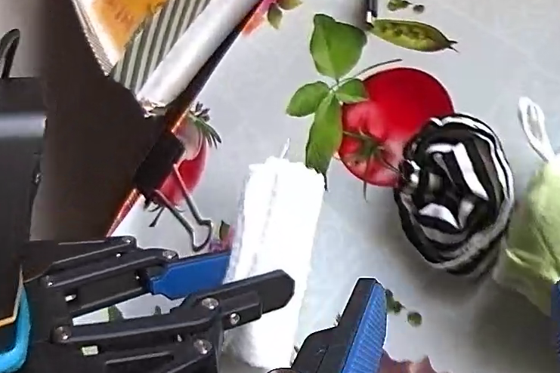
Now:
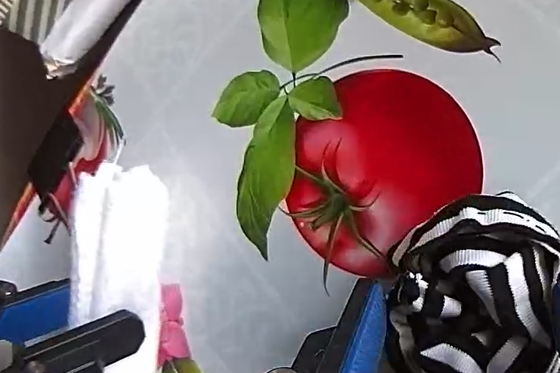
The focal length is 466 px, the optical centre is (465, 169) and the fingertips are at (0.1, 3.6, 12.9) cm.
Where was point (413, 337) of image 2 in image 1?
[414, 204]
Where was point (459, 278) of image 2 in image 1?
[432, 160]
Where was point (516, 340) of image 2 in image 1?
[469, 197]
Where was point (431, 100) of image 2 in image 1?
[420, 79]
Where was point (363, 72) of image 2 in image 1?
[379, 71]
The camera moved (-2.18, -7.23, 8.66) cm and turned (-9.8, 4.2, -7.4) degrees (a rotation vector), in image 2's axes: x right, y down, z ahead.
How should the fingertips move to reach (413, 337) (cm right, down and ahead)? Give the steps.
Match in image 1: (414, 204)
Lens distortion: small
Corrected for the turn = (414, 204) rotated by (9.8, -4.2, 7.4) degrees = (380, 115)
Disparity in y = 115 − 337 = -222 px
Pixels from centre = 115 − 169 = -54 px
Depth = (focal length × move down − pixels from centre × move ahead) ÷ disparity = (466 × (-7.23) − (-54) × 8.66) ÷ (-222) = (-3369.18 − (-467.64)) ÷ (-222) = -2901.54 ÷ (-222) = 13.1 cm
Right of the camera ≈ -1.5 cm
Down from the camera ≈ 5.0 cm
From the fingertips = (right, down, depth) − fingertips = (-1.5, 5.0, 13.1) − (0.1, 3.6, 12.9) = (-1.6, 1.4, 0.2) cm
Would the fingertips close on that exact spot? maybe
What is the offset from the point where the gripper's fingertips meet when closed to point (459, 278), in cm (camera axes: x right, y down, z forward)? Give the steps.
Match in image 1: (432, 160)
Lens distortion: small
Corrected for the turn = (432, 160) rotated by (9.8, -4.2, 7.4) degrees = (403, 72)
Disparity in y = 72 − 278 = -206 px
Pixels from centre = 72 − 169 = -97 px
Depth = (focal length × move down − pixels from centre × move ahead) ÷ disparity = (466 × (-7.23) − (-97) × 8.66) ÷ (-206) = (-3369.18 − (-840.02)) ÷ (-206) = -2529.16 ÷ (-206) = 12.3 cm
Right of the camera = (x − centre x) × depth ÷ focal length = (459 − 465) × 12.3 ÷ 466 = -0.2 cm
Down from the camera = (y − centre y) × depth ÷ focal length = (278 − 169) × 12.3 ÷ 466 = 2.9 cm
From the fingertips = (right, down, depth) − fingertips = (-0.2, 2.9, 12.3) − (0.1, 3.6, 12.9) = (-0.3, -0.7, -0.6) cm
Would the fingertips close on that exact spot? yes
